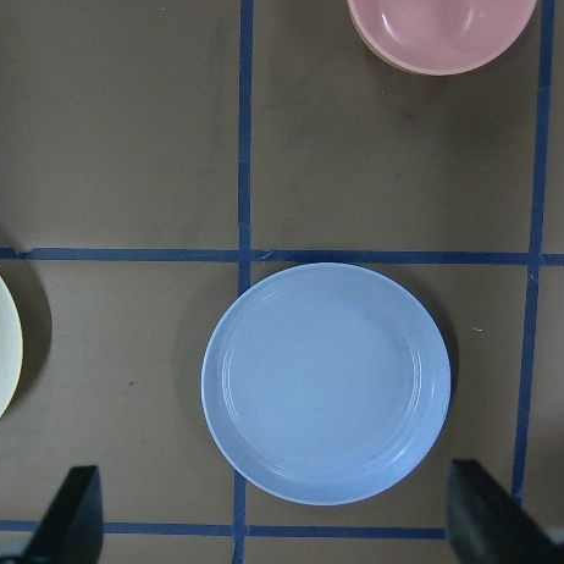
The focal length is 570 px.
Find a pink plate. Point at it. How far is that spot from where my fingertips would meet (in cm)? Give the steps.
Where the fingertips would meet: pixel (270, 475), depth ≈ 16.0 cm
Pink plate: pixel (430, 26), depth ≈ 44.6 cm
Ahead = object depth − fingertip depth = 44.6 − 16.0 = 28.6 cm
Right of the fingertips ≈ 14.7 cm
Down from the fingertips ≈ -25.1 cm
Total distance = √(ahead² + right² + down²) = √(28.6² + 14.7² + (-25.1)²) = 40.8 cm
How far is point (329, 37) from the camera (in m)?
0.454
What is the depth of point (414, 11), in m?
0.446
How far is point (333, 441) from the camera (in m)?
0.483
